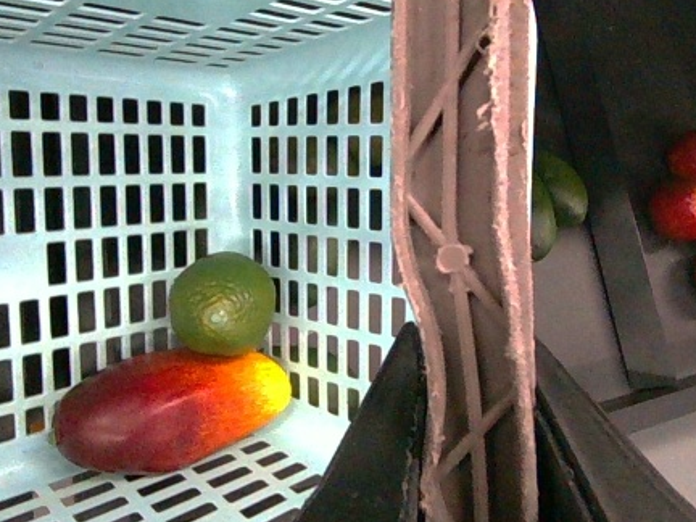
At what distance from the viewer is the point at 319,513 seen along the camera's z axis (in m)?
0.065

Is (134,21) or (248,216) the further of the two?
(248,216)

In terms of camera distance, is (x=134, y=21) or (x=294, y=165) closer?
(x=134, y=21)

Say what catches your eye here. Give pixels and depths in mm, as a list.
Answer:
- brown basket handle (466, 147): 74 mm

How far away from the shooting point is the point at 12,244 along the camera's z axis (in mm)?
328

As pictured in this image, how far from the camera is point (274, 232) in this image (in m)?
0.380

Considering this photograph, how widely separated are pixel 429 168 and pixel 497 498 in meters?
0.039

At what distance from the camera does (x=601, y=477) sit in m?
0.065

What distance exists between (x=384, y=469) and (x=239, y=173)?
1.109 feet

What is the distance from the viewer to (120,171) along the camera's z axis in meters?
0.352

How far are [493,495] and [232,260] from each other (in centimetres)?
29.3

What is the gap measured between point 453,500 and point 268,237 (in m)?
0.315

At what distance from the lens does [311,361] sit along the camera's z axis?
0.367 m

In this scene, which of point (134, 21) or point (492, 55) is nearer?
point (492, 55)

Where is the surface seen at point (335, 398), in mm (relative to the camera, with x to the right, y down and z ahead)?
(-6, 74, 355)

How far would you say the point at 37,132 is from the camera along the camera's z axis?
325 millimetres

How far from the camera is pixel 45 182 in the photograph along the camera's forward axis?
33.2 cm

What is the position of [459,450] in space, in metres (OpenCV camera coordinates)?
(0.013, 0.021, 0.073)
